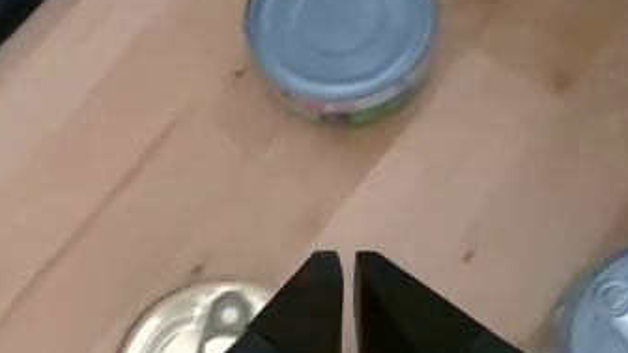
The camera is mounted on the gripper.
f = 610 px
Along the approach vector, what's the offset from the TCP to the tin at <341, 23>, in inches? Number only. 7.2
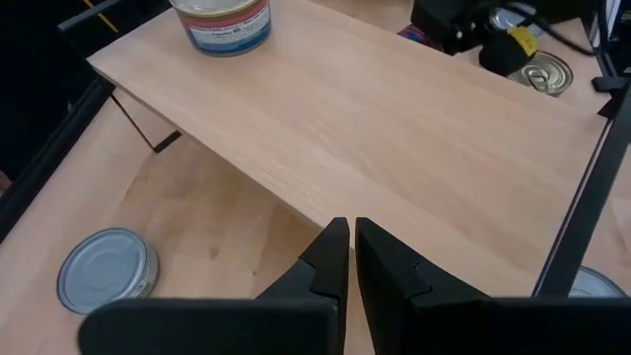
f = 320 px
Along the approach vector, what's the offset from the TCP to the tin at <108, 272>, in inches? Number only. 6.6
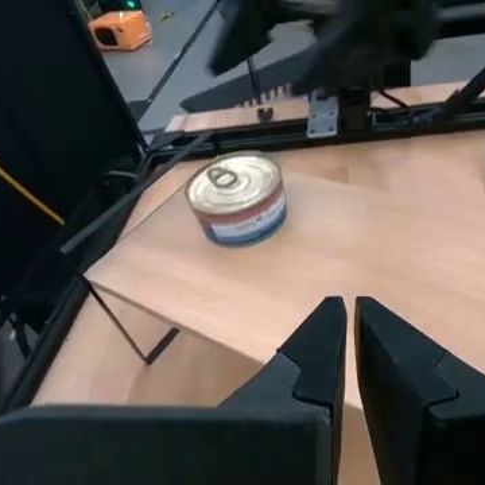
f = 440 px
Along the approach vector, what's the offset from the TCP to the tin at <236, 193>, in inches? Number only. 10.2
